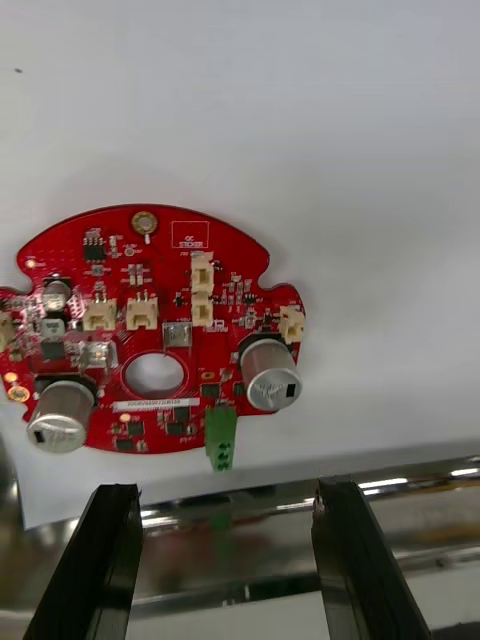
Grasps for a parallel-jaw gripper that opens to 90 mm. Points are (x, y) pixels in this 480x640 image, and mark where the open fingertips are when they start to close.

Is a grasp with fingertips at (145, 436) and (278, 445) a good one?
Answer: Yes

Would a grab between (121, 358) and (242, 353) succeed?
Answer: No

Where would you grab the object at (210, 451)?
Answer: [[172, 427], [262, 431]]

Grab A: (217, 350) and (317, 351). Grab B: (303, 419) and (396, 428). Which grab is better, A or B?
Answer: A

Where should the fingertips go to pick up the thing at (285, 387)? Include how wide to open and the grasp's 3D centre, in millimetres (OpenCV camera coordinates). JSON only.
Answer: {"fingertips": [[207, 339], [325, 357]], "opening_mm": 38, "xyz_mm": [12, 12, 118]}

